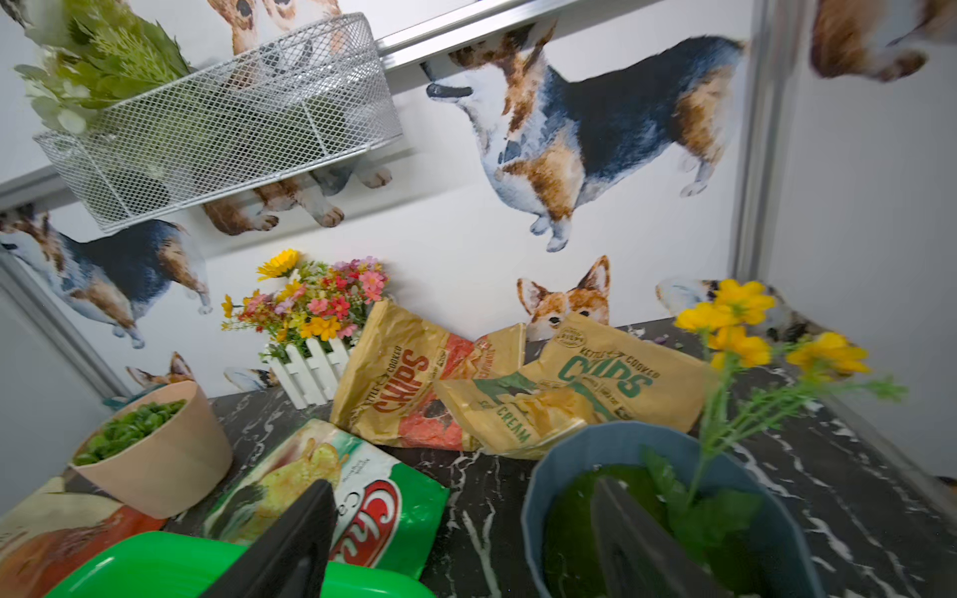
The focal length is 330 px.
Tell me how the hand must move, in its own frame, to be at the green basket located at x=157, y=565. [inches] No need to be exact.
The fingertips will meet the green basket located at x=157, y=565 after a gripper-frame move of 11 in to the left, 9 in down and 4 in forward.
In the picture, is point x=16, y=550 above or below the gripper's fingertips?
Point x=16, y=550 appears below the gripper's fingertips in the picture.
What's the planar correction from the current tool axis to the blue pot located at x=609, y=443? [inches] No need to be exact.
In gripper coordinates, pointing the fingers straight at the blue pot located at x=609, y=443 calls for a shift of 4 in to the right and 4 in down.
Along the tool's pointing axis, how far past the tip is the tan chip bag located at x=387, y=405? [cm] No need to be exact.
The tan chip bag located at x=387, y=405: 32 cm.
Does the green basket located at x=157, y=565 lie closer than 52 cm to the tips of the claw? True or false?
True.
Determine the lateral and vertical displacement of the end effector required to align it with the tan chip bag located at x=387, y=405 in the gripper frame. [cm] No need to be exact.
You'd move 12 cm to the left and 26 cm down.
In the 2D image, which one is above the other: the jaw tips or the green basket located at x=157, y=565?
In the 2D image, the jaw tips are above the green basket located at x=157, y=565.
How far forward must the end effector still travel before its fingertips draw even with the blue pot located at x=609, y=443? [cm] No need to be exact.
12 cm or so.
